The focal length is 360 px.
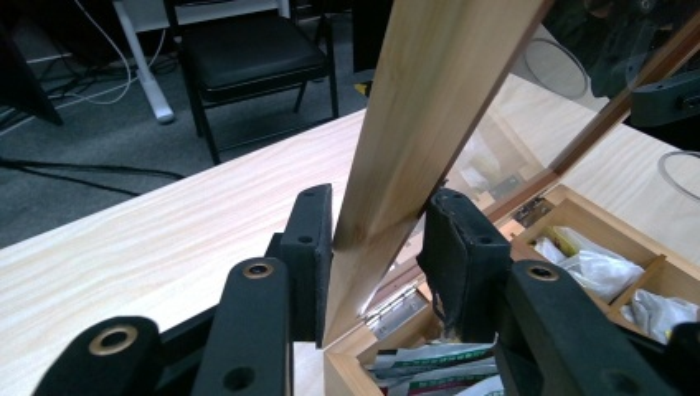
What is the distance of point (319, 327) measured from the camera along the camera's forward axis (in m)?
0.082

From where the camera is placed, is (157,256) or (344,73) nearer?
(157,256)

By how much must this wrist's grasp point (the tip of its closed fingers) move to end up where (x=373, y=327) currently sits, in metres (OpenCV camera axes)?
(0.003, 0.063, 0.082)

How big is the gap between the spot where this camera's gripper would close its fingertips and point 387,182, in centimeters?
3.3

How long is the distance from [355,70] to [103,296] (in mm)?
1500

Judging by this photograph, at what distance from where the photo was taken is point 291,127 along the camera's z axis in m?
1.499

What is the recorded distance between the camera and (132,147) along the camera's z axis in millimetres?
1399

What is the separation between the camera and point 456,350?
17.9 centimetres

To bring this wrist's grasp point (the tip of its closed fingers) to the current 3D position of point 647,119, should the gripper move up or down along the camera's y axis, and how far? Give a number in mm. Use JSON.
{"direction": "up", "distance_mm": 50}

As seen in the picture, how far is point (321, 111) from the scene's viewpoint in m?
1.599

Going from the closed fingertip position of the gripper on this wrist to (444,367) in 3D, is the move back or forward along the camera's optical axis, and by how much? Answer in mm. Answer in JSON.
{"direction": "forward", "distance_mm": 64}

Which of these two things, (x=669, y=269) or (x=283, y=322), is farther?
(x=669, y=269)

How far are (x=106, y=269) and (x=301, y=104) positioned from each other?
1.406 metres

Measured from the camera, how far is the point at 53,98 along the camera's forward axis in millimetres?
1603

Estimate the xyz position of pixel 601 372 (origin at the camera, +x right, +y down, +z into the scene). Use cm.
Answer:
(3.3, 2.3, 4.7)

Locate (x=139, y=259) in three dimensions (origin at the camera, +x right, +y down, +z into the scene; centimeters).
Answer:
(-18.2, 5.3, 30.7)

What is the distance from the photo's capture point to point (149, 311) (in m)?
0.275

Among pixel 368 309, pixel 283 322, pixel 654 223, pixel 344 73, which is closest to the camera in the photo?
pixel 283 322

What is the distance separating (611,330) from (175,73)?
6.834 ft

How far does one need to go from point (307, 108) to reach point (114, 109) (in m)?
0.856

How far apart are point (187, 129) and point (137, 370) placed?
1.600 meters

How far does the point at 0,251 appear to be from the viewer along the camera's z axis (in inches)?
12.16

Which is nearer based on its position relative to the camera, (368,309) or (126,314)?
(368,309)

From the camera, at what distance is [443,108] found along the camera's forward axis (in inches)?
2.67

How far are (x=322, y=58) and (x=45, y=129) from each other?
4.067 ft

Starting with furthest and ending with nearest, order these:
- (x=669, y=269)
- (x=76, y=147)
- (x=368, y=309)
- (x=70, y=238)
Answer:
(x=76, y=147) → (x=70, y=238) → (x=669, y=269) → (x=368, y=309)

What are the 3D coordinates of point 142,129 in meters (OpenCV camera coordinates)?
(-0.863, -0.286, 1.483)
